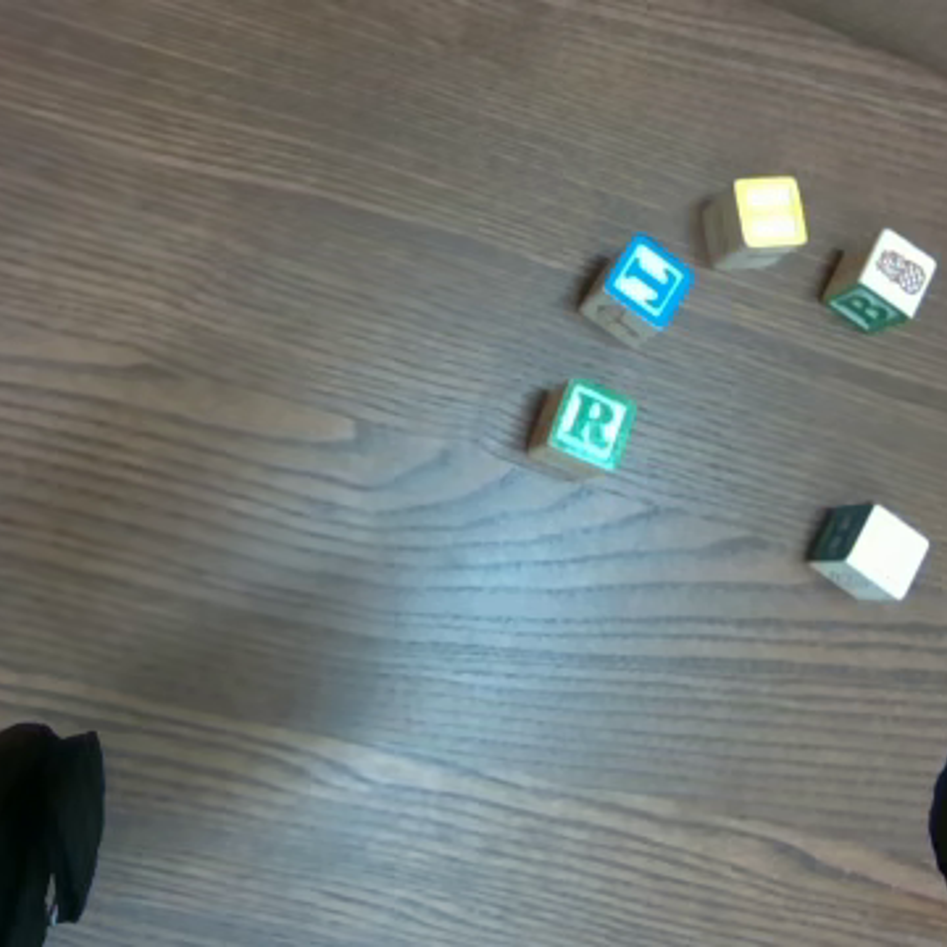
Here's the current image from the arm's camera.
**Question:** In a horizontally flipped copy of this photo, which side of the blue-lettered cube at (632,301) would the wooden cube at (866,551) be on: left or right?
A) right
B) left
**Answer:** B

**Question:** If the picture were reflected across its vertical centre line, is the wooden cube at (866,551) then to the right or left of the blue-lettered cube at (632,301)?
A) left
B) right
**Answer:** A

